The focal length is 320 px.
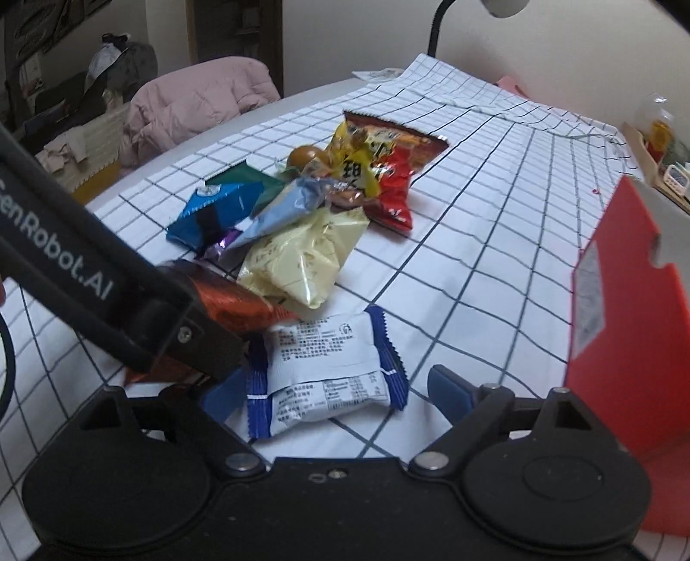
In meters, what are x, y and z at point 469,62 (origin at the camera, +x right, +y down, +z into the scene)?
(0.414, -0.732, 0.758)

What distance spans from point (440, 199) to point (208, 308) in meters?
0.249

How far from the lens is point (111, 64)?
112.9cm

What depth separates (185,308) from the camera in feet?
0.243

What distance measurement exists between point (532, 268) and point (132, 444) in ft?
0.930

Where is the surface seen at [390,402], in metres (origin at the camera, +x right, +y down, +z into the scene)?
(0.025, 0.053, 0.150)

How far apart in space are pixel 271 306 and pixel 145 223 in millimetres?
201

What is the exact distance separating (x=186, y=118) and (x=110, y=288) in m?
0.960

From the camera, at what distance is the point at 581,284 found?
7.99 inches

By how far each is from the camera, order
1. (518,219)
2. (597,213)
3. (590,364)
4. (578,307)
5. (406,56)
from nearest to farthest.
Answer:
(590,364), (578,307), (518,219), (597,213), (406,56)

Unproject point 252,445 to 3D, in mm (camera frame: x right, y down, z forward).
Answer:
(-43, 75, 143)

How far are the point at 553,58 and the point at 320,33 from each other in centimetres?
81.3

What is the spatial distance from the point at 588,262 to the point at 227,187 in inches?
11.09

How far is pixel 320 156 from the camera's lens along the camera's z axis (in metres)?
0.289

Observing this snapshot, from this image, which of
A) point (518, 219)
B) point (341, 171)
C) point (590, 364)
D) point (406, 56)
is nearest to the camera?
point (590, 364)

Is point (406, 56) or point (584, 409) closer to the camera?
point (584, 409)

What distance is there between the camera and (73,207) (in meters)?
0.049

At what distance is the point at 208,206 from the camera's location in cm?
19.3

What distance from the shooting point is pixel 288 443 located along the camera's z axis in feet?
0.477

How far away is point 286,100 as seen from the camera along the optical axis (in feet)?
1.703

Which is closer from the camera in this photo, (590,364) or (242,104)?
(590,364)

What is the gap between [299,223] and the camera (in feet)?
0.629
